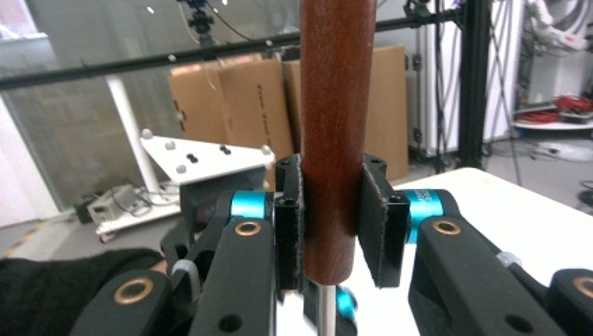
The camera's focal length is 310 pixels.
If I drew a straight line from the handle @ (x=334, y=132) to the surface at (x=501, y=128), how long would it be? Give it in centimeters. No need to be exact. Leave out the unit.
298
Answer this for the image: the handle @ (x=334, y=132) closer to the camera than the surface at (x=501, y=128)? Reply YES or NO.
YES
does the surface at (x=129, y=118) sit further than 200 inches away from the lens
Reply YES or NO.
NO
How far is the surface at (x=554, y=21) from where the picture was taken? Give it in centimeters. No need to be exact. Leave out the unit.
231
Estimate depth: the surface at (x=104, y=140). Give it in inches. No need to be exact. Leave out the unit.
92
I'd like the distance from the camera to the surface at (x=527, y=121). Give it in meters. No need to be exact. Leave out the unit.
2.54
